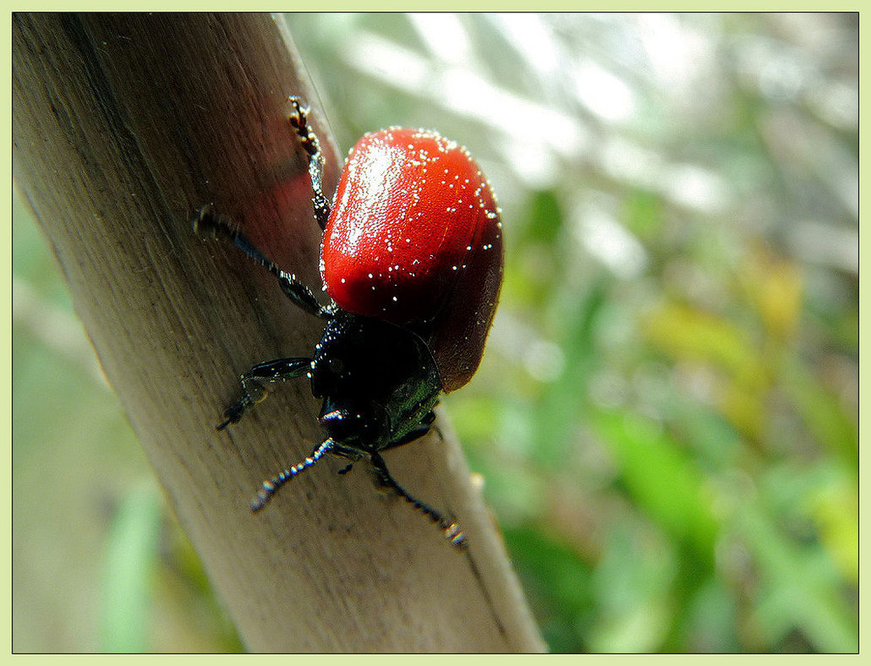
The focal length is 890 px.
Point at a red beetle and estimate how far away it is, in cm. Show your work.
Pixel: (387, 296)
Edge pixels: (345, 470), (418, 132)
Size in the image = √((418 − 345)² + (470 − 132)²) = 346 px
True size ≈ 1.1 cm
Depth = focal length × true size / size in the image = 890 × 1.1 / 346 = 2.8 cm
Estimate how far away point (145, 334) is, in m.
0.020
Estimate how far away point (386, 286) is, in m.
0.029
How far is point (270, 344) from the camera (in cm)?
2.1
